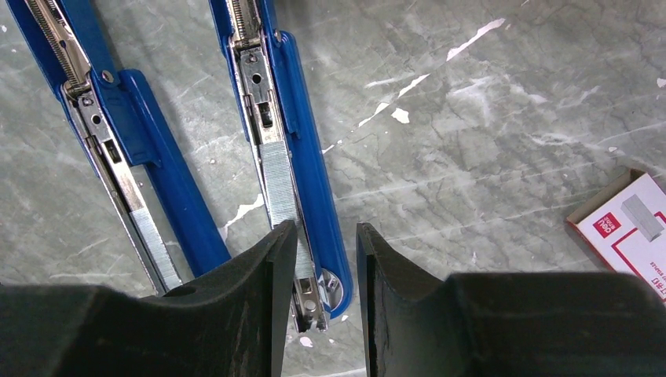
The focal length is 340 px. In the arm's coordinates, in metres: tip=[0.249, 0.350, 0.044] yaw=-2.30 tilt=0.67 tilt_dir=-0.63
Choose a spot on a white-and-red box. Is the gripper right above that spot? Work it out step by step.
White-and-red box: at (618, 221)
Where the gripper would land: (330, 217)
Gap right in the picture ≈ 0.141 m
Gap up in the picture ≈ -0.002 m
Picture right, in the arm's axes = (cos(yaw), sin(yaw)) = (cos(-2.30), sin(-2.30)) = (-0.666, -0.746)
Picture up, in the arm's axes = (-sin(yaw), cos(yaw)) = (0.746, -0.666)
Move = gap right × picture right + gap up × picture up = 0.141 × (-0.666, -0.746) + (-0.002) × (0.746, -0.666) = (-0.095, -0.104) m
Target = tip + move = (0.249, 0.350) + (-0.095, -0.104) = (0.154, 0.246) m
Distance to move = √((-0.095)² + (-0.104)²) = 0.141 m
Lined up (within 0.02 m)? 0.141 ≥ 0.02, so no
